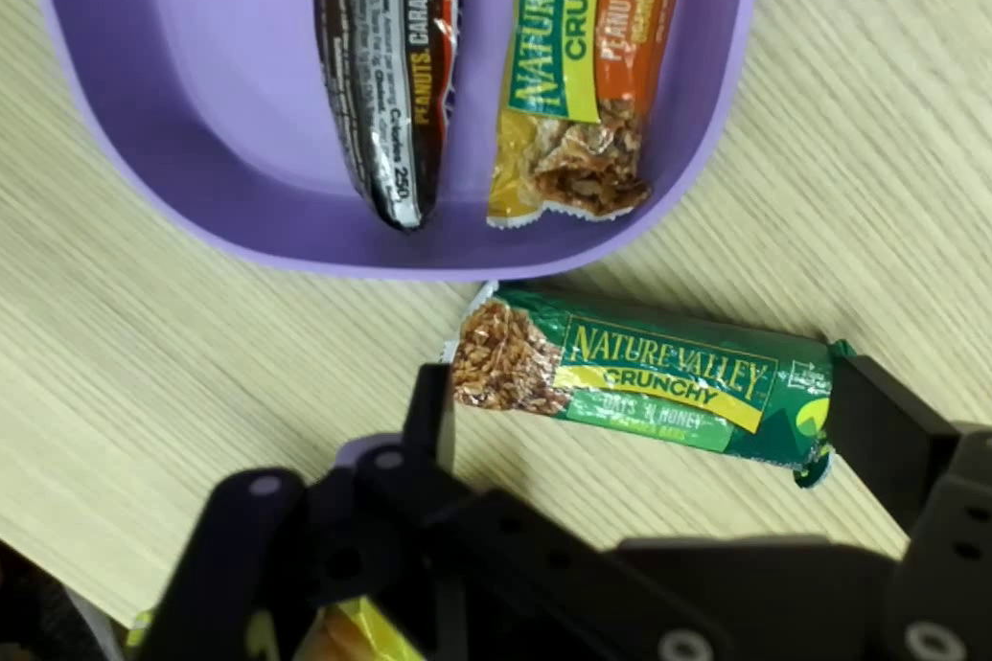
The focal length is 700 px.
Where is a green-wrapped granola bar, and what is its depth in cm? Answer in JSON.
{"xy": [710, 386], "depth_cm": 22.0}
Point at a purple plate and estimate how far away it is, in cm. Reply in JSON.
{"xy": [186, 46], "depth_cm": 21.5}
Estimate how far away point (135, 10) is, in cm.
20.4
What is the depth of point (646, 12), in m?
0.169
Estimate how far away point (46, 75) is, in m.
0.227
